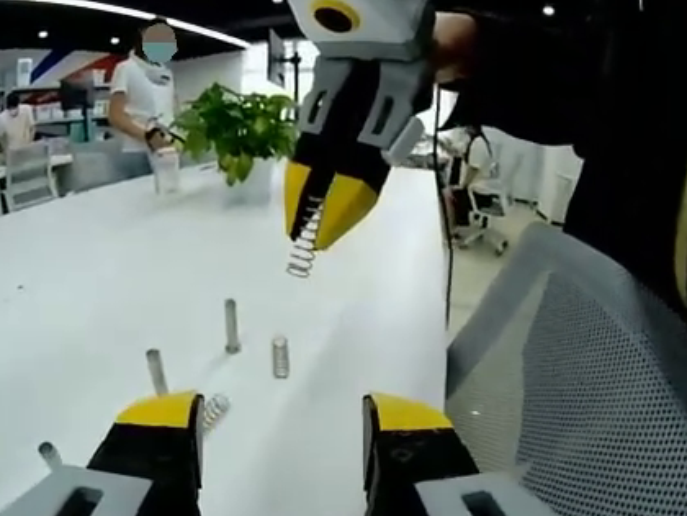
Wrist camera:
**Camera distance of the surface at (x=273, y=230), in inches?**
28.0

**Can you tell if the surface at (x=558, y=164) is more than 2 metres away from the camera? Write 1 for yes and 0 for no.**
1

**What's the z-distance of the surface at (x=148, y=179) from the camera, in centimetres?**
123.9

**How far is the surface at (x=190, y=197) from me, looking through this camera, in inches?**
37.3

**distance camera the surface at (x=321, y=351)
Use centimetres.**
35.4

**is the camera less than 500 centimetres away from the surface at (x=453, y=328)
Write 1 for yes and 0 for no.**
1

